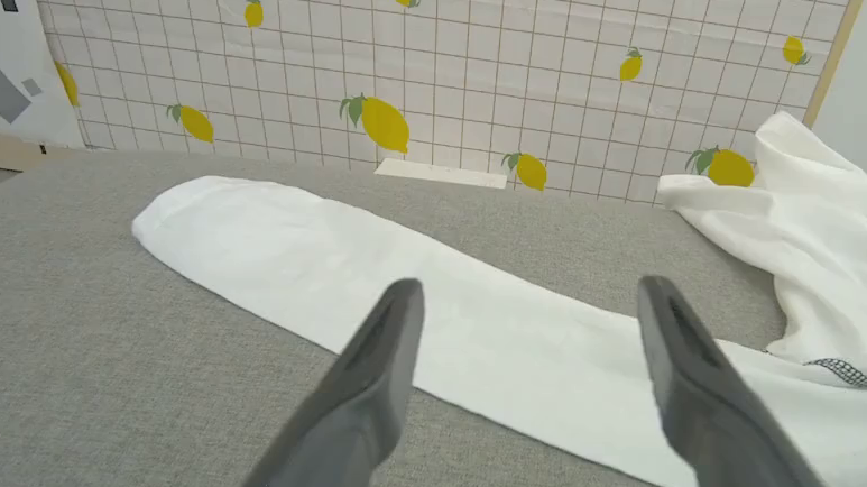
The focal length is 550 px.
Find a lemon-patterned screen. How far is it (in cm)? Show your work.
Location: (468, 19)
Edge pixels: (46, 36), (836, 36)
Apparent size = 836 - 46 = 790 px
Actual size ≈ 127.4 cm
Distance = focal length × actual size / apparent size = 550 × 127.4 / 790 = 88.7 cm
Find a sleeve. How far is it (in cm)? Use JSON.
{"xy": [468, 322], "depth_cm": 28.0}
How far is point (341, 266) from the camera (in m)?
0.315
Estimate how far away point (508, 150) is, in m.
0.949
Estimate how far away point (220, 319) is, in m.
0.274
